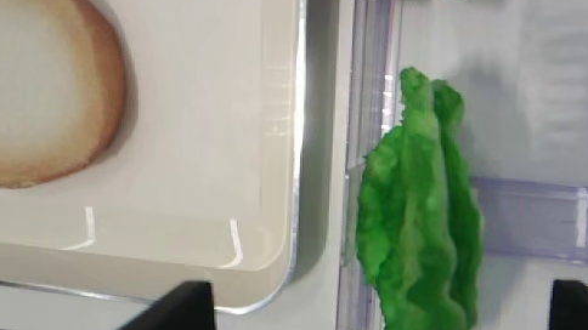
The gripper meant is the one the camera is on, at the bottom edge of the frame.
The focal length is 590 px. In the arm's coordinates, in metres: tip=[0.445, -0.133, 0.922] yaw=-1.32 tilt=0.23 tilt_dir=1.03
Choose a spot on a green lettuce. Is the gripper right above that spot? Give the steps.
Green lettuce: pixel (423, 254)
Spot straight below the gripper: (392, 288)
Gap right in the picture ≈ 0.008 m
Gap up in the picture ≈ 0.009 m
Picture right, in the arm's axes = (cos(yaw), sin(yaw)) = (cos(-1.32), sin(-1.32)) = (0.248, -0.969)
Picture up, in the arm's axes = (-sin(yaw), cos(yaw)) = (0.969, 0.248)
Move = gap right × picture right + gap up × picture up = 0.008 × (0.248, -0.969) + 0.009 × (0.969, 0.248) = (0.011, -0.006) m
New position = tip + move = (0.445, -0.133) + (0.011, -0.006) = (0.456, -0.139) m
Distance to move = √(0.011² + (-0.006)²) = 0.013 m
Lined up (within 0.02 m)? 0.013 < 0.02, so yes
